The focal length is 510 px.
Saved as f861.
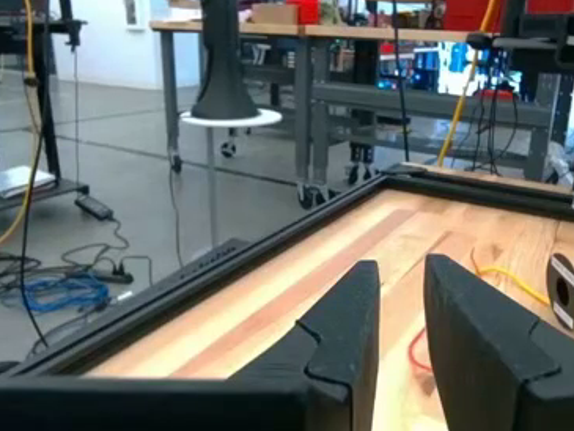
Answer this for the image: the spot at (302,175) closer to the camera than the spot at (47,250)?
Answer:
no
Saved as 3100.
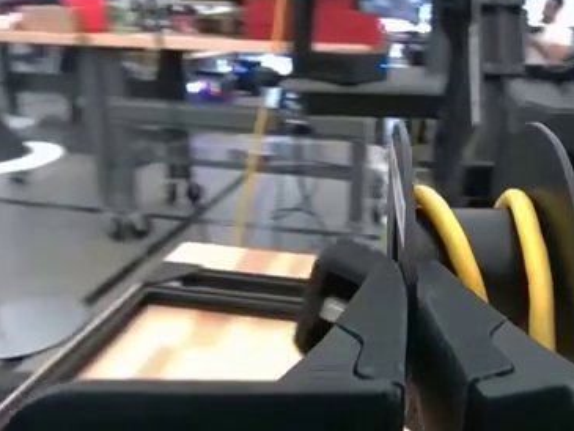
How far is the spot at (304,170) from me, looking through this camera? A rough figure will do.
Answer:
228 cm
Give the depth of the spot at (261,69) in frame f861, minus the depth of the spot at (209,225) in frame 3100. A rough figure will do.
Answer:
71 cm
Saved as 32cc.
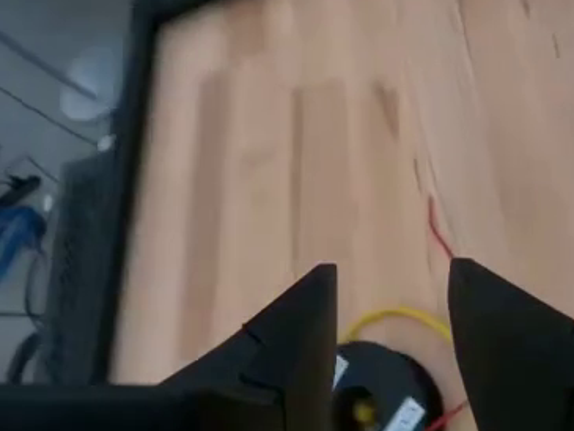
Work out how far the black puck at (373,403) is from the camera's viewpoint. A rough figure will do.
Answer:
22 cm
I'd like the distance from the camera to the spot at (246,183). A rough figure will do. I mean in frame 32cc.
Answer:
36 cm
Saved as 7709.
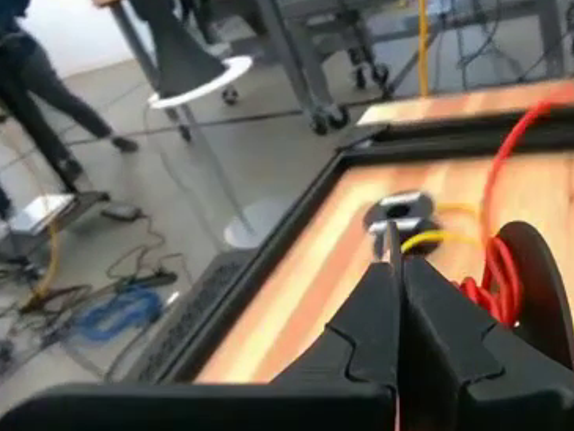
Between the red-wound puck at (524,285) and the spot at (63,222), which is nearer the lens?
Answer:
the red-wound puck at (524,285)
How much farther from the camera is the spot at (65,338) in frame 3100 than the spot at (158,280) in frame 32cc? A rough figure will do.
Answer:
150 cm
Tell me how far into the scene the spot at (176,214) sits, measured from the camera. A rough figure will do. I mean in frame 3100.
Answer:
297 cm
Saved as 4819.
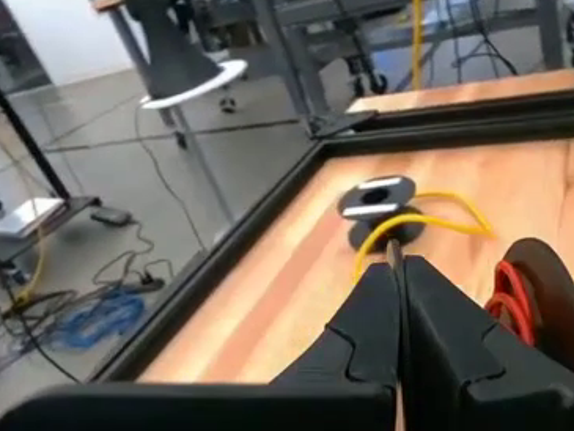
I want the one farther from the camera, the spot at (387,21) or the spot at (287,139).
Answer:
the spot at (287,139)
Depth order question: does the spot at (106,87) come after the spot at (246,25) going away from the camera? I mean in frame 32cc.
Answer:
yes
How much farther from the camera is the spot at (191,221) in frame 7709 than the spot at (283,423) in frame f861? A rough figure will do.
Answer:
237 cm
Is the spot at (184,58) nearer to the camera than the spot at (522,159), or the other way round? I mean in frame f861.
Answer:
the spot at (522,159)
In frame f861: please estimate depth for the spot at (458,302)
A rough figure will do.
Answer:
8 cm
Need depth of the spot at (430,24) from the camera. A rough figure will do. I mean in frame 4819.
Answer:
202 cm
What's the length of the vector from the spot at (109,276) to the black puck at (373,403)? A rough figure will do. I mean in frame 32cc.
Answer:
24 cm
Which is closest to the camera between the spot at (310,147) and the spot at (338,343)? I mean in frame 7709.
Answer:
the spot at (338,343)
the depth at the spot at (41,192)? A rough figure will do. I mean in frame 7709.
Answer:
296 cm
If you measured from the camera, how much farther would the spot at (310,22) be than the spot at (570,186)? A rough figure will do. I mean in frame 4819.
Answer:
194 cm
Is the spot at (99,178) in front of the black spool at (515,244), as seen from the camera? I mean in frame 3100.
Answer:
no
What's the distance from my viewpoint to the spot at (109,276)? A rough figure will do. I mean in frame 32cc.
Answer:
39 cm
